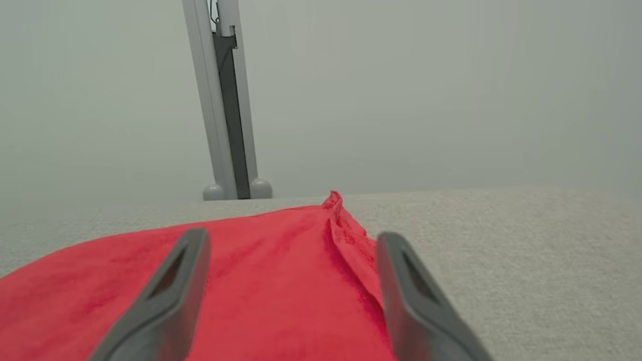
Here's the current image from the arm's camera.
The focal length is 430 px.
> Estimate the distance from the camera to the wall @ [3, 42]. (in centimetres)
68.5 cm
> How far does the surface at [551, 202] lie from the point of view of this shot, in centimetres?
40.5 cm
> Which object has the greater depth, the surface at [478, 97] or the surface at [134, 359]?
the surface at [478, 97]
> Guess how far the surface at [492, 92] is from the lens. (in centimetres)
74.7 cm
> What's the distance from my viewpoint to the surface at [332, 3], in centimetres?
69.7 cm
